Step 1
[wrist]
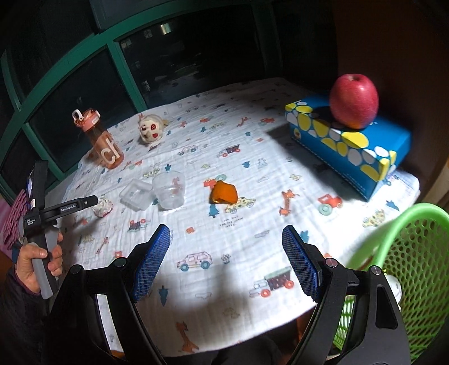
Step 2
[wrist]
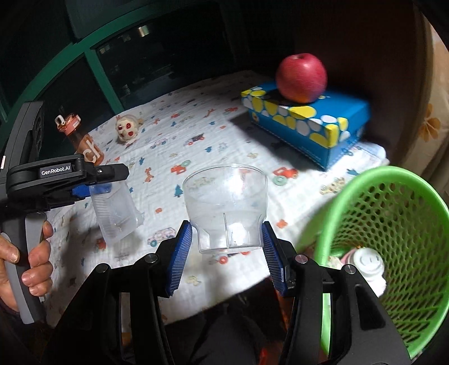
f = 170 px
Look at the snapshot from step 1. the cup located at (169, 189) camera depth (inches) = 13.3
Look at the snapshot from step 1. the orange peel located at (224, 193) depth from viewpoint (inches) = 11.3
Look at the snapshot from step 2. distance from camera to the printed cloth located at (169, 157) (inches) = 15.5
